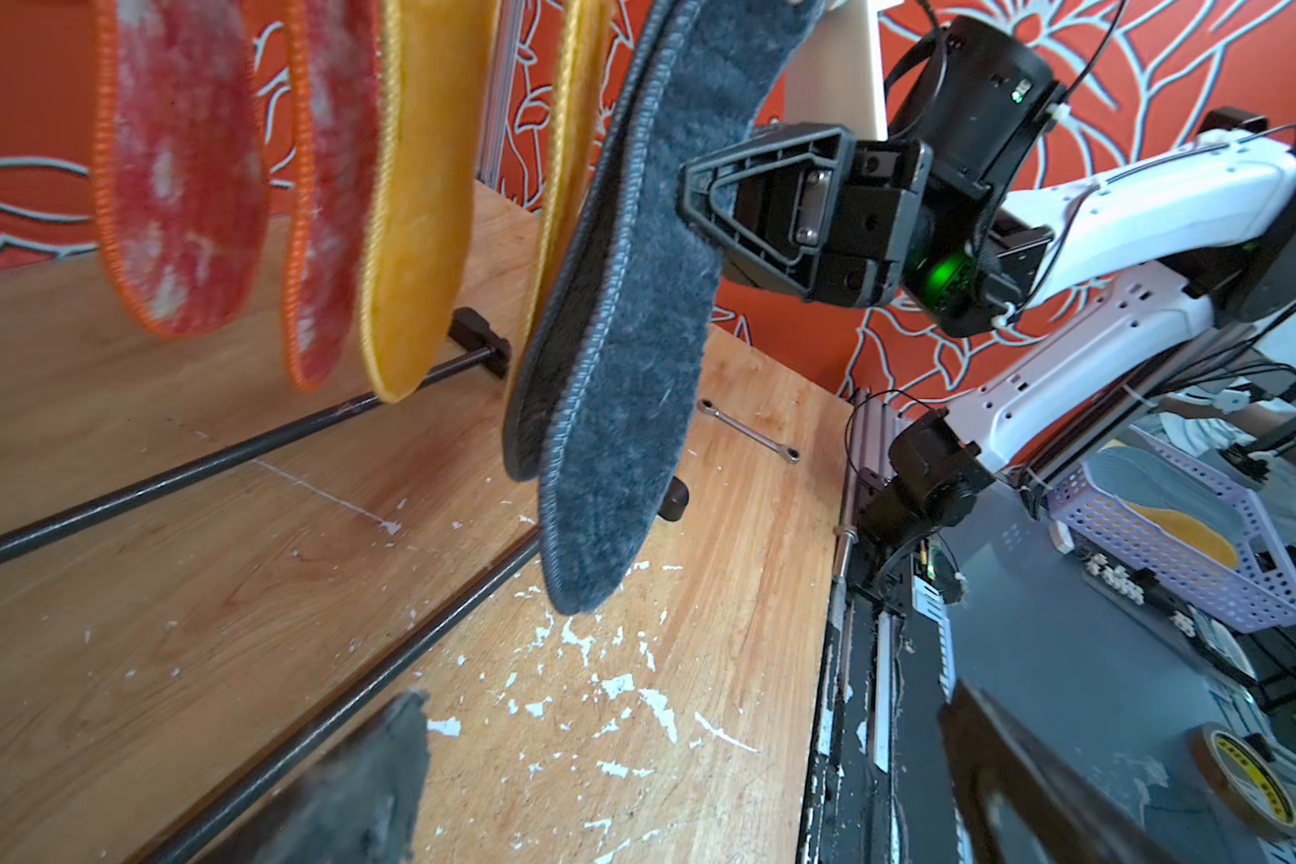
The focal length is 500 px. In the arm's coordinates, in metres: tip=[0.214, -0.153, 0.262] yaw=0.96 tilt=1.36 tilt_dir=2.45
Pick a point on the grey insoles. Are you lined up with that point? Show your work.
Grey insoles: pixel (626, 348)
Spot straight below the gripper: below the image
Error right in the image ≈ -0.015 m
Error up in the image ≈ 0.128 m
Image right, in the arm's axes = (cos(yaw), sin(yaw)) = (cos(0.96), sin(0.96)) = (0.574, 0.819)
Image up, in the arm's axes = (-sin(yaw), cos(yaw)) = (-0.819, 0.574)
Move = error right × image right + error up × image up = -0.015 × (0.574, 0.819) + 0.128 × (-0.819, 0.574) = (-0.113, 0.061) m
Target = tip + move = (0.214, -0.153) + (-0.113, 0.061) = (0.101, -0.092) m
Distance to move = √((-0.113)² + 0.061²) = 0.128 m
Lined up (within 0.02 m)? 0.128 ≥ 0.02, so no
